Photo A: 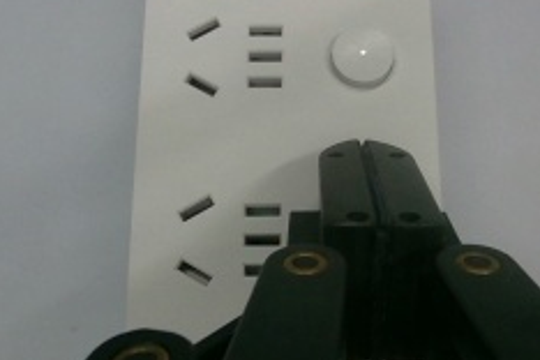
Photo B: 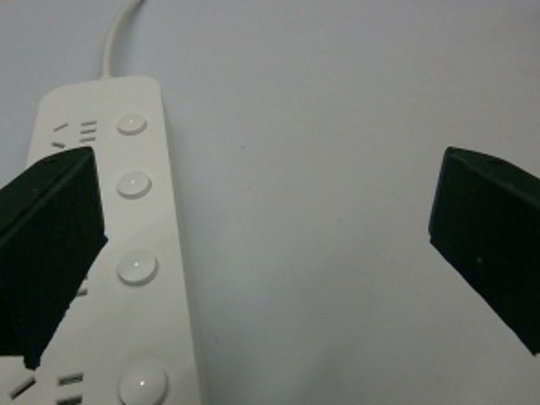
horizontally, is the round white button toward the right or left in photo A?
Right.

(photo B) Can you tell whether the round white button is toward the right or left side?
Left.

